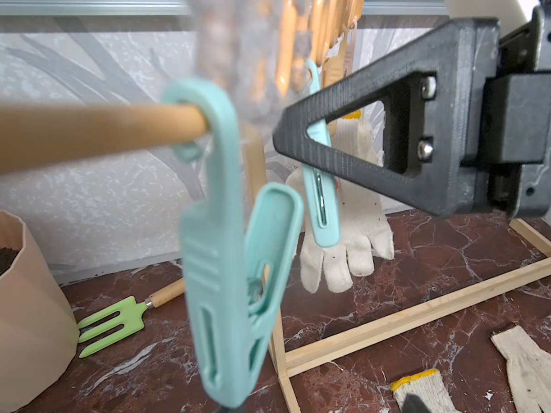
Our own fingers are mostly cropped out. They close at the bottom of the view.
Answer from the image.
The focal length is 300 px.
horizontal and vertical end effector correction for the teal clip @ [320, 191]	Left by 0.0 in, up by 1.7 in.
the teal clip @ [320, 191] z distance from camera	5.6 in.
